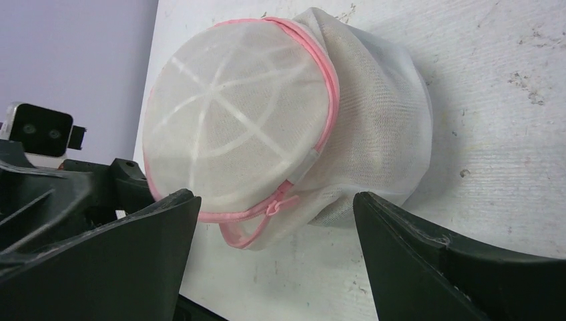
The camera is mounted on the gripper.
Question: With point 489,259 as zero, what's the depth of point 409,127? No need to be exact. Reply in plain English.
Answer: The depth gap between point 489,259 and the farther point 409,127 is 128 millimeters.

